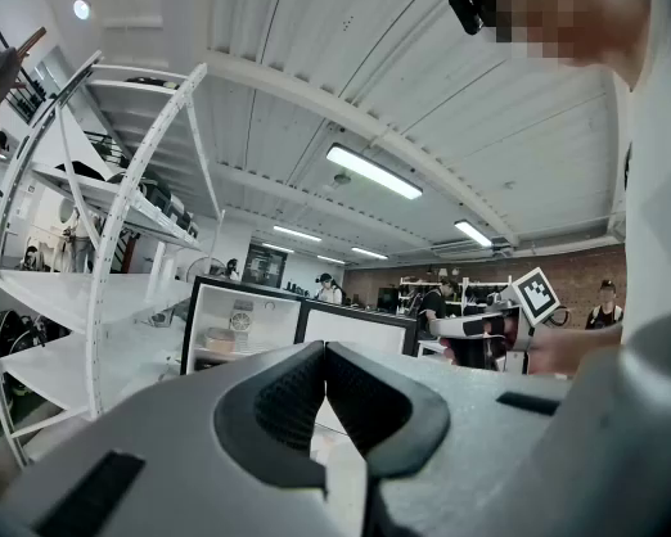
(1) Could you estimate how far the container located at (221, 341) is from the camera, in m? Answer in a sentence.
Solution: The distance between the lens and the container located at (221, 341) is 0.628 m.
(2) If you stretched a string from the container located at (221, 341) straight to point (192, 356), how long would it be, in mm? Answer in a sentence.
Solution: The vector from the container located at (221, 341) to point (192, 356) has a length of 127 mm.
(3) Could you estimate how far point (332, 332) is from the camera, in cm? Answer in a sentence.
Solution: In this image, the depth of point (332, 332) is roughly 68.0 cm.
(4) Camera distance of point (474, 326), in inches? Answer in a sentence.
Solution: From where the picture was taken, point (474, 326) is about 9.4 in away.
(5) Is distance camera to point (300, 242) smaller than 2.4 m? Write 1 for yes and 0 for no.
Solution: 0
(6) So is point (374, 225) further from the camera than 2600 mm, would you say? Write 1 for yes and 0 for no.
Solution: 1
